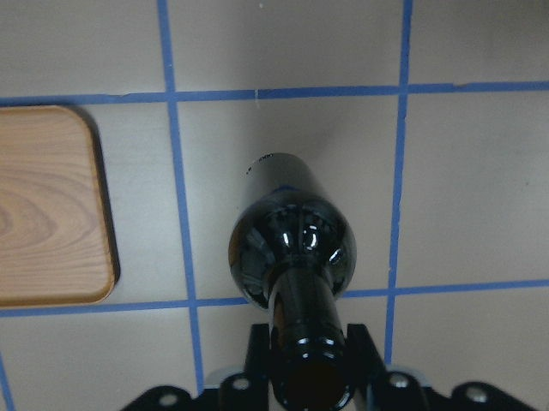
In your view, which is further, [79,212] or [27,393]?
[27,393]

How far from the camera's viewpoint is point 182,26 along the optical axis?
1.276ft

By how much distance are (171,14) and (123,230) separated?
0.233 m

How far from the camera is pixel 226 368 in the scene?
50.0 cm

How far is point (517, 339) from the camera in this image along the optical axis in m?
0.517

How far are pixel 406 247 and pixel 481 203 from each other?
10.0 centimetres

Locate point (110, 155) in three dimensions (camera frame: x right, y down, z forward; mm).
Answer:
(-178, -52, 419)

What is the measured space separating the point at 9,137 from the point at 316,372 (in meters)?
0.419

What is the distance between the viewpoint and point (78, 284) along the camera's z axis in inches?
17.93

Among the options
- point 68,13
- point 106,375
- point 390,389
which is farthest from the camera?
point 106,375

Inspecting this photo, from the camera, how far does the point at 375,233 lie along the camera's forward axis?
0.462m

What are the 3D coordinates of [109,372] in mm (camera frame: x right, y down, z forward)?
(-210, 209, 493)

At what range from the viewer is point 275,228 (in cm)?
20.0

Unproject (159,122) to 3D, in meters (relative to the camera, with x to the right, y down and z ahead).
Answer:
(-0.123, -0.085, 0.413)

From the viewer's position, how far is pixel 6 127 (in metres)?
0.403

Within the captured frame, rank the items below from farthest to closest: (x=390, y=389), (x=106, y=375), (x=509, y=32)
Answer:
(x=106, y=375) → (x=509, y=32) → (x=390, y=389)

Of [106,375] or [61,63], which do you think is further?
[106,375]

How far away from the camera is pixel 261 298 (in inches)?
8.02

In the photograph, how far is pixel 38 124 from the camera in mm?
404

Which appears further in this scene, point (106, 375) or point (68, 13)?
point (106, 375)

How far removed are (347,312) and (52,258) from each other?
34.9cm

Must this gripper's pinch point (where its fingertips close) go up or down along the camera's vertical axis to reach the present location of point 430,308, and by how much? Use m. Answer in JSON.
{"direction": "down", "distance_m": 0.072}

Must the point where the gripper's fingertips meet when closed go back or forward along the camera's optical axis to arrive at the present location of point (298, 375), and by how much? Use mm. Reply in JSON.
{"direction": "back", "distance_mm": 32}

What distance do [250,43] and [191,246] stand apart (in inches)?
8.98

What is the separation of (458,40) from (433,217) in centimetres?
19.2

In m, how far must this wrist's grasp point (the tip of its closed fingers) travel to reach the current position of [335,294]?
0.057

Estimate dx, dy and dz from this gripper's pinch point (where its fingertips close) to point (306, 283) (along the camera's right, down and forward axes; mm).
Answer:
(0, -25, 8)
